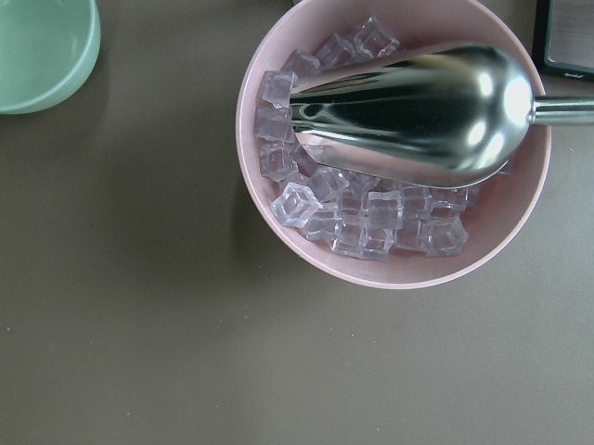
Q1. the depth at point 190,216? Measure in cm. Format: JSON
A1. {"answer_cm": 34.9}

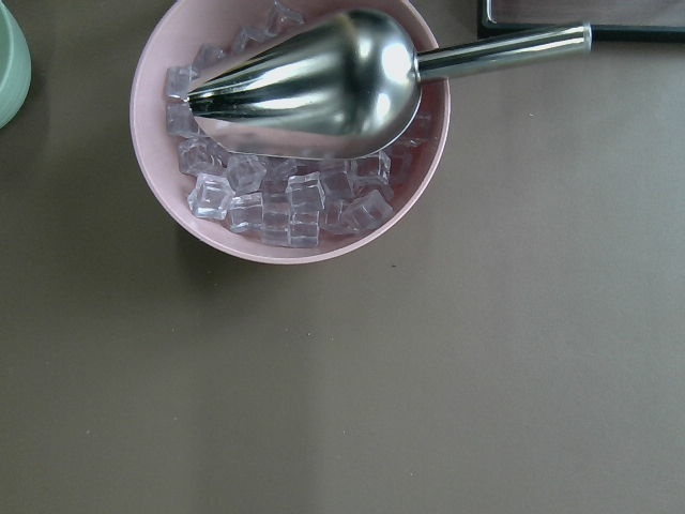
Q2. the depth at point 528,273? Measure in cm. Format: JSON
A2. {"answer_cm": 37.9}

